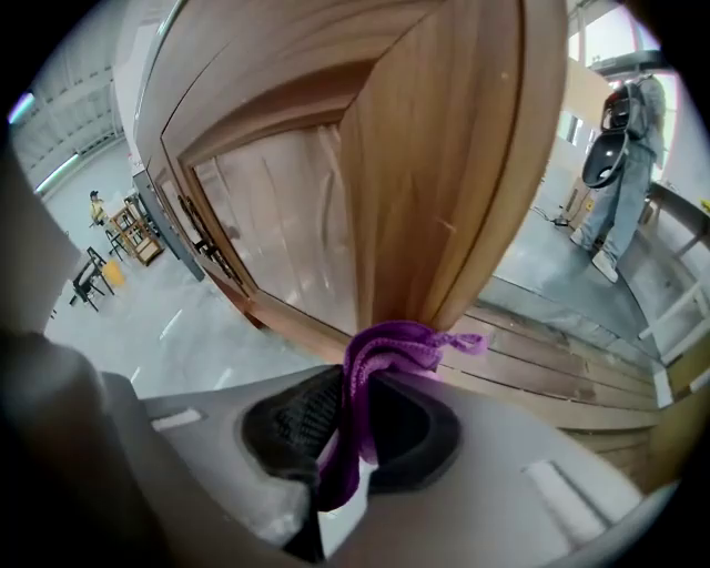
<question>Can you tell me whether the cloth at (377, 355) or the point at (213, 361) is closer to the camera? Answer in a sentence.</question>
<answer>Of the point at (213, 361) and the cloth at (377, 355), the one nearer the lens is the cloth at (377, 355).</answer>
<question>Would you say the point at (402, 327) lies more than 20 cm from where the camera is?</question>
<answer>No.</answer>
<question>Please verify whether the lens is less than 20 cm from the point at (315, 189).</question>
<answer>Yes.</answer>
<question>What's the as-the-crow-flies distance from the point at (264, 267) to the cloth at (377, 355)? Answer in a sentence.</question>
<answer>The distance of the point at (264, 267) from the cloth at (377, 355) is about 15.3 cm.</answer>
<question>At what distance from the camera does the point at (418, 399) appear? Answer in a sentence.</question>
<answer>The depth at the point at (418, 399) is 6.2 cm.</answer>
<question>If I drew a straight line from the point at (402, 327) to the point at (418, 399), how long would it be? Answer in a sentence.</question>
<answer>The distance of the point at (402, 327) from the point at (418, 399) is about 4.5 cm.</answer>
